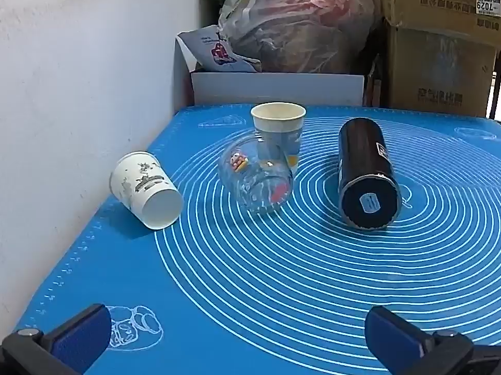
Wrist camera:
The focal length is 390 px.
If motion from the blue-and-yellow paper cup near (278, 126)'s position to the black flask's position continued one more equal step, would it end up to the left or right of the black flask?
right

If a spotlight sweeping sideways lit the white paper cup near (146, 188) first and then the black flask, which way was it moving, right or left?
right

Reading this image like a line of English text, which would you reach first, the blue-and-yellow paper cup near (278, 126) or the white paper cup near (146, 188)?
the white paper cup

